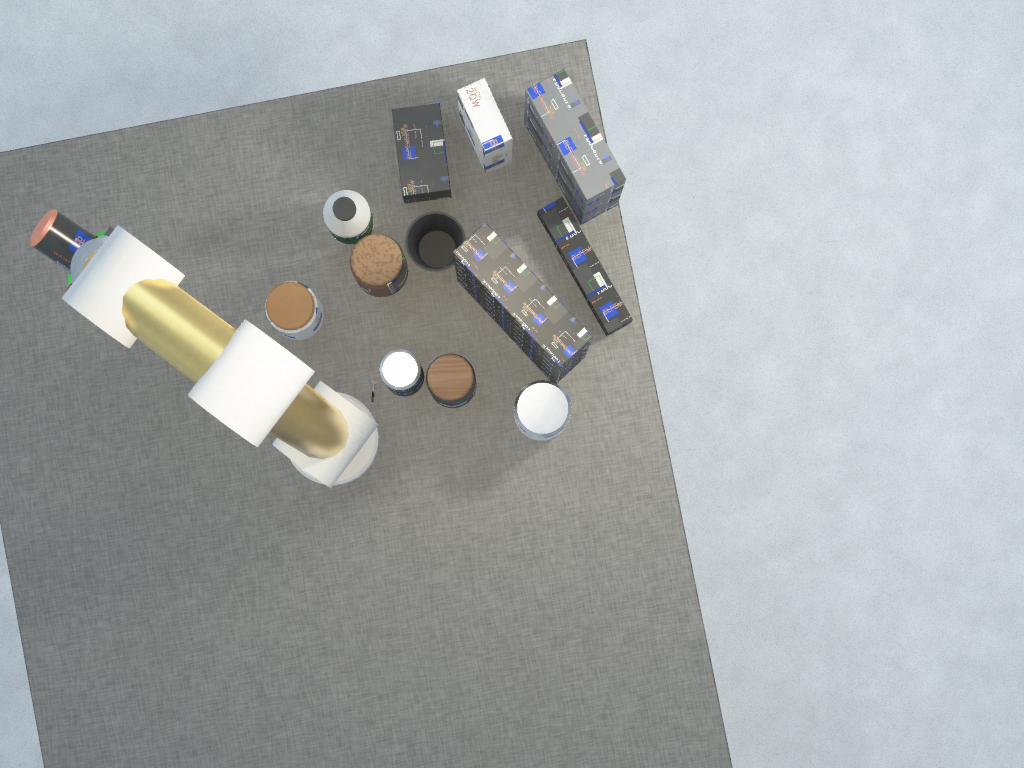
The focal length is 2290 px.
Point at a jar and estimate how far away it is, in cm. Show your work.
Pixel: (294, 310)
Opposite edges: (276, 328), (312, 292)
Apparent size = sqrt((312 - 276)**2 + (328 - 292)**2) = 51 px
Physical size ~ 6.6 cm
Depth = focal length * physical size / apparent size = 2290 * 6.6 / 51 = 296.4 cm
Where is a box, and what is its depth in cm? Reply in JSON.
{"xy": [485, 125], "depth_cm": 291.6}
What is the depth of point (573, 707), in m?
3.049
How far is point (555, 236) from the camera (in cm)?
304.9
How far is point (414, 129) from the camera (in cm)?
303.6
